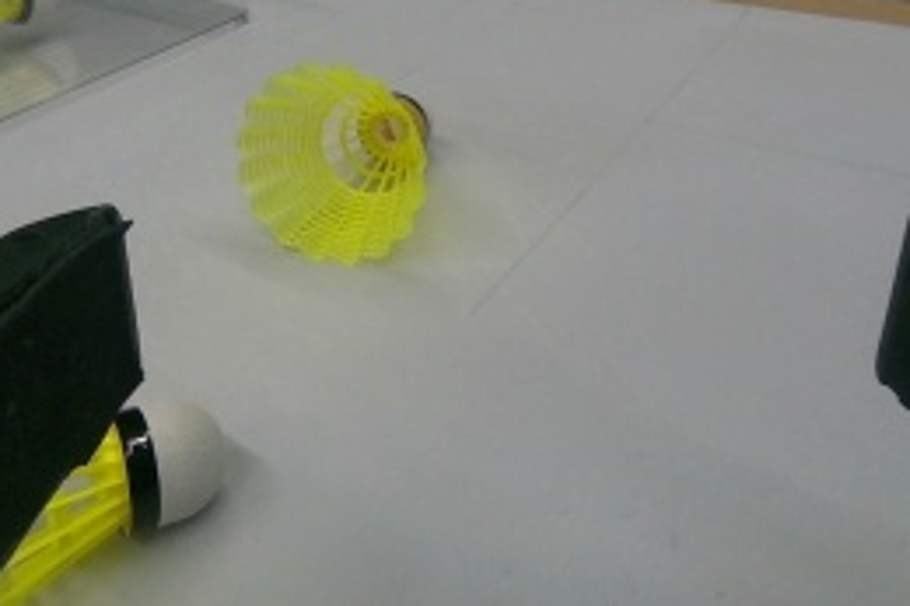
(1) What distance separates the yellow shuttlecock at (334, 134) from the camera (cm)?
Solution: 25.1
(2) What's the actual width across the yellow shuttlecock at (334, 134) (cm)?
Solution: 5.9
